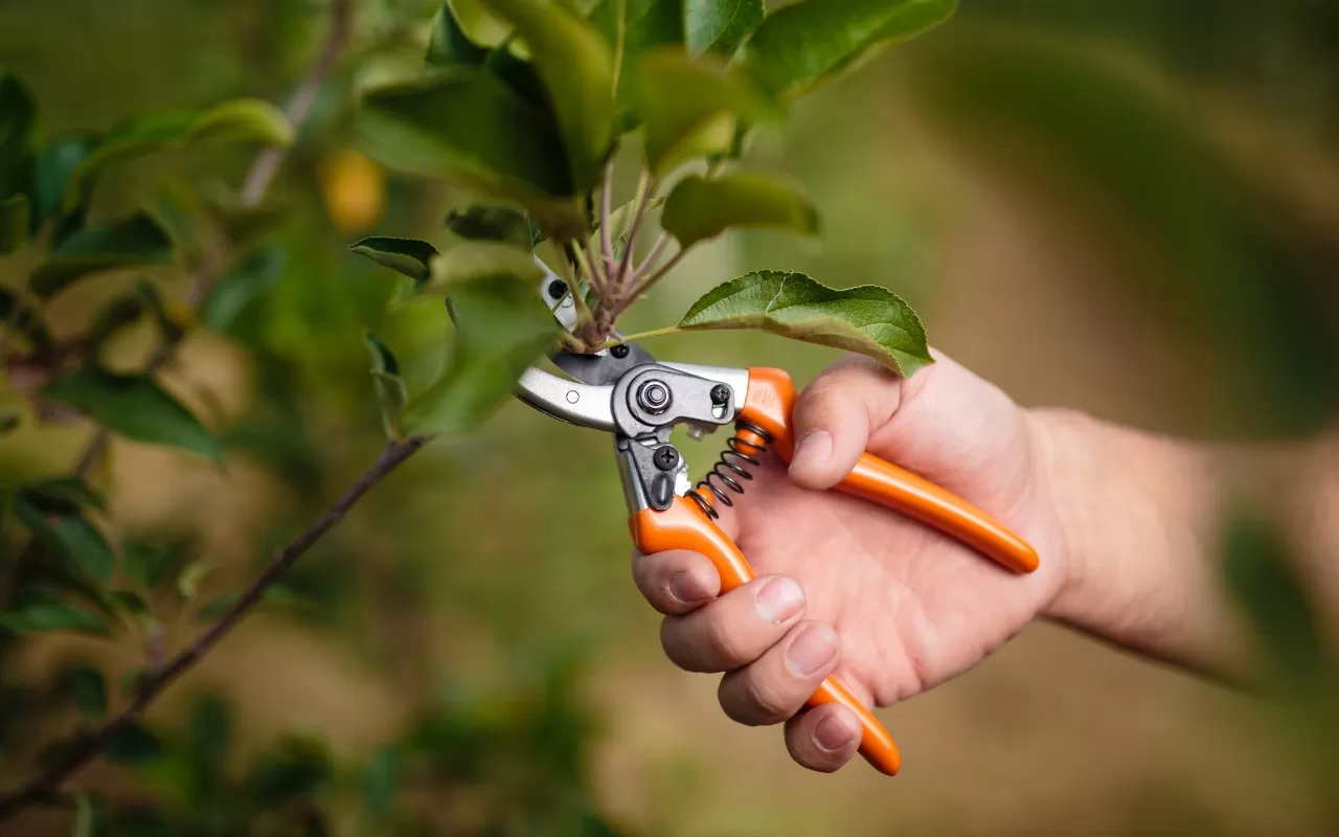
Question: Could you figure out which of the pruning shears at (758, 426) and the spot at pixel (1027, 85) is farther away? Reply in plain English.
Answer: Between the pruning shears at (758, 426) and the spot at pixel (1027, 85), the object deeper in the scene is the pruning shears at (758, 426).

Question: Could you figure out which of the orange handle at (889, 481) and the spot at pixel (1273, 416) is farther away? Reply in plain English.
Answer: Between the orange handle at (889, 481) and the spot at pixel (1273, 416), the object deeper in the scene is the orange handle at (889, 481).

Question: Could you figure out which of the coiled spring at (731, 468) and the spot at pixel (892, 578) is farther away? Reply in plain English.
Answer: Between the coiled spring at (731, 468) and the spot at pixel (892, 578), the object deeper in the scene is the spot at pixel (892, 578).

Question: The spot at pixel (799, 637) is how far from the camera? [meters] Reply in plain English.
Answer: Relative to the camera, the spot at pixel (799, 637) sits at a depth of 0.426 m.

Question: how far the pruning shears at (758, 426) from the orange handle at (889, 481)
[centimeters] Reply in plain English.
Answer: The distance separating the pruning shears at (758, 426) and the orange handle at (889, 481) is roughly 4.9 cm.

